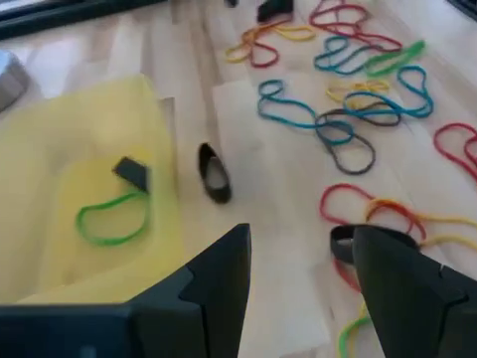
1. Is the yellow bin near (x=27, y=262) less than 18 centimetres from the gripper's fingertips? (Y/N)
N.
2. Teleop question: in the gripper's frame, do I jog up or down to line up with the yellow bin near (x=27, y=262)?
Down.
